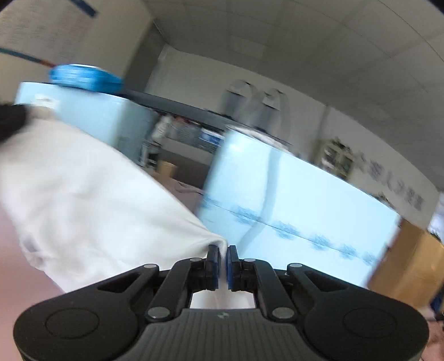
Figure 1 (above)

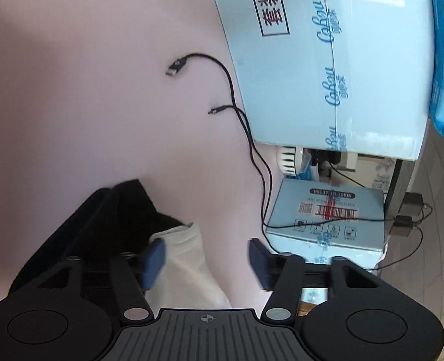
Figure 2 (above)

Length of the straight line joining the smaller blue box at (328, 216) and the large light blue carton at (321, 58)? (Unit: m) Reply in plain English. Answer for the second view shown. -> The distance separating the smaller blue box at (328, 216) and the large light blue carton at (321, 58) is roughly 0.37 m.
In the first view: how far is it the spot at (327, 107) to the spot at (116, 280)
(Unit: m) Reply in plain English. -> Measured in 3D, the distance from the spot at (327, 107) to the spot at (116, 280) is 4.59 m.
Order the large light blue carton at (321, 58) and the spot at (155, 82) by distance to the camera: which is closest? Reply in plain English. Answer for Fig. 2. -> Comparing the large light blue carton at (321, 58) with the spot at (155, 82), the nearer to the camera is the spot at (155, 82).
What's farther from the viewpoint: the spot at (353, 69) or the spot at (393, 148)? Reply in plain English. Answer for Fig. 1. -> Comparing the spot at (393, 148) and the spot at (353, 69), the more distant object is the spot at (393, 148).
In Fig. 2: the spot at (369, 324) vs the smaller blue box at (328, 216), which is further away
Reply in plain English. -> When the spot at (369, 324) and the smaller blue box at (328, 216) are compared by camera distance, the farther is the smaller blue box at (328, 216).
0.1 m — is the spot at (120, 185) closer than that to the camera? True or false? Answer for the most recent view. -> false
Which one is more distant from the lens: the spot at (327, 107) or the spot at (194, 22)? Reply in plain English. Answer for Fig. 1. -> Of the spot at (327, 107) and the spot at (194, 22), the one farther from the camera is the spot at (327, 107).
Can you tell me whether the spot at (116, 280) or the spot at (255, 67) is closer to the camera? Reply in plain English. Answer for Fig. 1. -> Comparing how far the spot at (116, 280) and the spot at (255, 67) are from the camera, the nearer is the spot at (116, 280).
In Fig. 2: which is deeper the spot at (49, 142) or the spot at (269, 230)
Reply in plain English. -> Between the spot at (49, 142) and the spot at (269, 230), the object deeper in the scene is the spot at (269, 230).
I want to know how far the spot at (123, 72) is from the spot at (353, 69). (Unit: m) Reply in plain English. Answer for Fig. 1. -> In the real scene, the spot at (123, 72) and the spot at (353, 69) are separated by 3.38 m, point to point.
